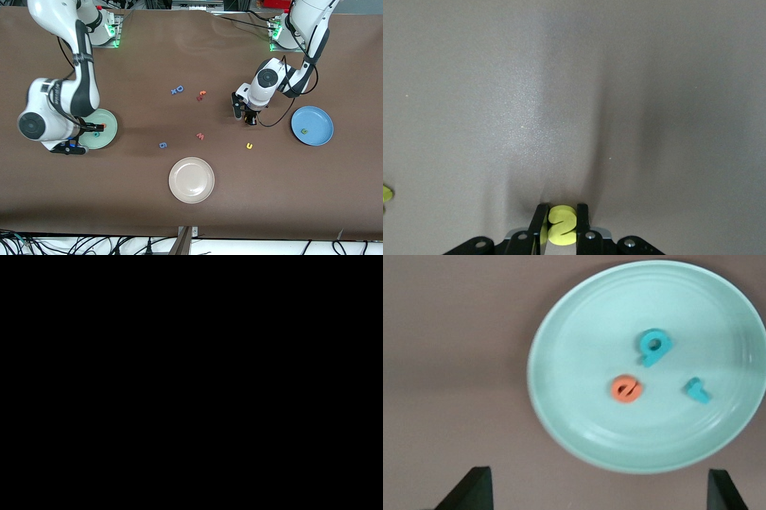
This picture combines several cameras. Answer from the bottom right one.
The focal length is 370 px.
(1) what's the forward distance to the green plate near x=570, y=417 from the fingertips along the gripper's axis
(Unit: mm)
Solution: Estimated 162 mm.
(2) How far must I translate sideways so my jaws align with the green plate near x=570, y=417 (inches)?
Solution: Should be 1.5 in left.
